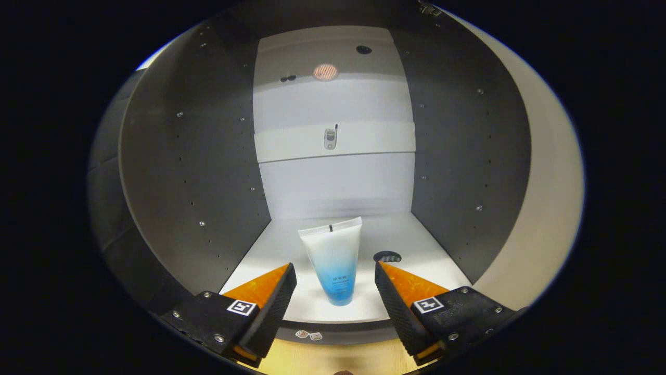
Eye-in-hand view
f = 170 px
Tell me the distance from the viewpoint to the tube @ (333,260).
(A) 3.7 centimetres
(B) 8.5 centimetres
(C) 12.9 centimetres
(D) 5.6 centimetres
C
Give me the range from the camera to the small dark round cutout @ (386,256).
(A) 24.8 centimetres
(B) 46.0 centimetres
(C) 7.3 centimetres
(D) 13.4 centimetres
A
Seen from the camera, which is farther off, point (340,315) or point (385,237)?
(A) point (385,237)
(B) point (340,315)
A
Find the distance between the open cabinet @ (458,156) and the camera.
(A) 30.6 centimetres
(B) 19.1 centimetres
B
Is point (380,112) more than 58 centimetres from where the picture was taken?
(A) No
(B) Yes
A
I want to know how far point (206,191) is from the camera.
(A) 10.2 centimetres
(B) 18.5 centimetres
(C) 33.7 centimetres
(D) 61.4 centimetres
B
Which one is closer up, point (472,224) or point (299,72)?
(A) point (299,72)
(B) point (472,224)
B
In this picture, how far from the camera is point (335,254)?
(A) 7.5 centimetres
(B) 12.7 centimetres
B
